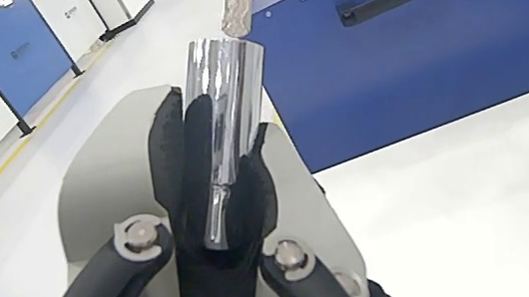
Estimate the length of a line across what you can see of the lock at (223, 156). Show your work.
Actual size: about 5.0 cm
Edge pixels: (223, 35), (223, 246)
Apparent size = 246 - 35 = 211 px
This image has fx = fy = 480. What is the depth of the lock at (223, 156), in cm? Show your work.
Depth = focal length * actual size / apparent size = 480 * 5.0 / 211 = 11.4 cm
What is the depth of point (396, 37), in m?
0.619
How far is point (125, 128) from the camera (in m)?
0.107
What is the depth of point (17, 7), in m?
4.957
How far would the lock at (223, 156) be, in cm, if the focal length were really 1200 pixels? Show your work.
Depth = focal length * actual size / apparent size = 1200 * 5.0 / 211 = 28.4 cm
